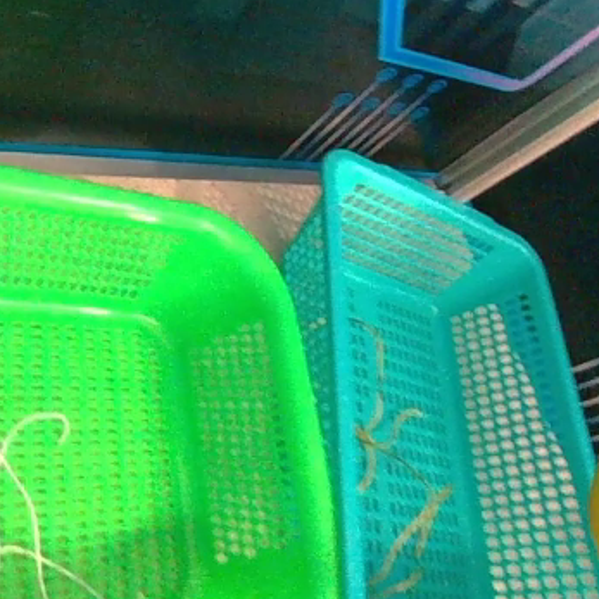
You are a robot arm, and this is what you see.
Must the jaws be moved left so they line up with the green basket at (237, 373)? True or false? true
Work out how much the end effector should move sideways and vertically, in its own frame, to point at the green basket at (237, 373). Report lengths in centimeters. left by 1.1 centimeters, down by 20.0 centimeters
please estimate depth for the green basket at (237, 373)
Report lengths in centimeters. 42.7 centimeters
